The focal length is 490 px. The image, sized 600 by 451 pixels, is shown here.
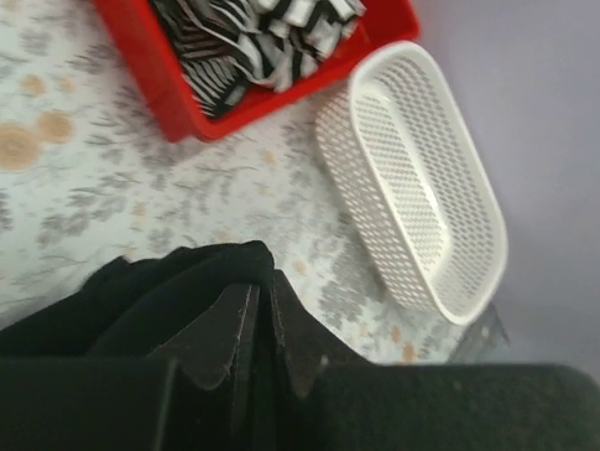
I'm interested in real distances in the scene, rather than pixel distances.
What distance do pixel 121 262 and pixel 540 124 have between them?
0.570 metres

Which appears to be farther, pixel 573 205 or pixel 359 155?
pixel 573 205

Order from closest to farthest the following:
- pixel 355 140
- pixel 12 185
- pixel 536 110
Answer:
pixel 12 185 < pixel 355 140 < pixel 536 110

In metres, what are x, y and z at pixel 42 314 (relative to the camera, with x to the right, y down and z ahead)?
(-0.189, 0.065, 0.343)

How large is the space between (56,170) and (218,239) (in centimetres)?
16.9

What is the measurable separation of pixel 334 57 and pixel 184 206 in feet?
1.070

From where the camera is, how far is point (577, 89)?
628 mm

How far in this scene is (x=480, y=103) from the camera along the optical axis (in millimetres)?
702

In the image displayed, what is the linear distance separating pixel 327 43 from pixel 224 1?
0.612 feet

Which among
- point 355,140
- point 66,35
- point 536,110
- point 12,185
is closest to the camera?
point 12,185

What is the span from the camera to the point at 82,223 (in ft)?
1.306

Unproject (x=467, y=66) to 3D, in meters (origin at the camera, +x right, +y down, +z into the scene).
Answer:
(0.232, -0.222, 0.689)

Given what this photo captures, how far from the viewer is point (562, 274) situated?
2.486 ft

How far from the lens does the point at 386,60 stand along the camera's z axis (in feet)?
2.050

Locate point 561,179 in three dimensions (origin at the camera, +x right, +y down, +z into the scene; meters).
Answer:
(0.359, -0.064, 0.690)

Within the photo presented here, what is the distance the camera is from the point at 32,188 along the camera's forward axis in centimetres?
37.4

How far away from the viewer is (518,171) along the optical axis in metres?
0.718

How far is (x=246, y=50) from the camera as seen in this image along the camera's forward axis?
0.536 m

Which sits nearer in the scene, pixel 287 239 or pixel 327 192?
pixel 287 239

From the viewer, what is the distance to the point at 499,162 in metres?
0.729

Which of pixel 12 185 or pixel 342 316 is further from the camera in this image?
pixel 342 316

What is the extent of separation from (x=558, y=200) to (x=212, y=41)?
527mm

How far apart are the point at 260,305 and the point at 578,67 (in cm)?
64.8
